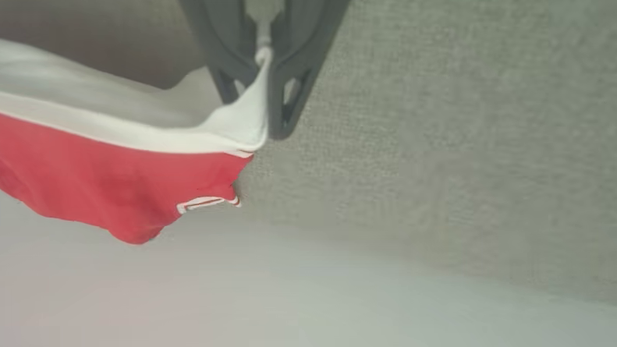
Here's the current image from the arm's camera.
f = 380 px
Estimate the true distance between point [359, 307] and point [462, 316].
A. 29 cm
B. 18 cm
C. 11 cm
C
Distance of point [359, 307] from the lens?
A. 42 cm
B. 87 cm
A
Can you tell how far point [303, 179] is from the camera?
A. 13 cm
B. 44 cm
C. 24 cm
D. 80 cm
C
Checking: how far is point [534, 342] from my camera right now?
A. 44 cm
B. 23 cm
A
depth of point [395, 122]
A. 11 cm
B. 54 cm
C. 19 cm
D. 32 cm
C
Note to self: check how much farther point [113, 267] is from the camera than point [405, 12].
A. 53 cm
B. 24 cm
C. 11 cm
B
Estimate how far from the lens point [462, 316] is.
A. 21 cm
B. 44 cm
B
